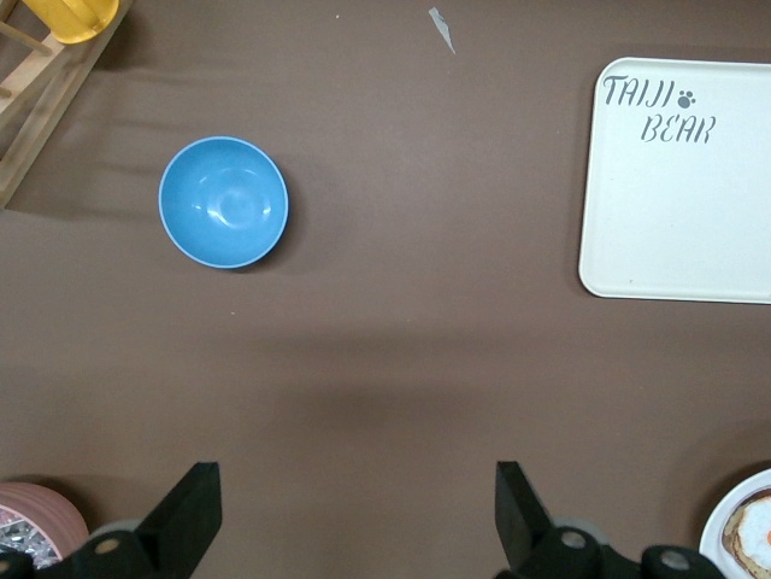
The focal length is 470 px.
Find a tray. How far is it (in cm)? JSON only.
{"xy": [678, 208], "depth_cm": 53.9}
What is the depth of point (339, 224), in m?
0.539
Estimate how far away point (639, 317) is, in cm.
55.5
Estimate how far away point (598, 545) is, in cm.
10.3
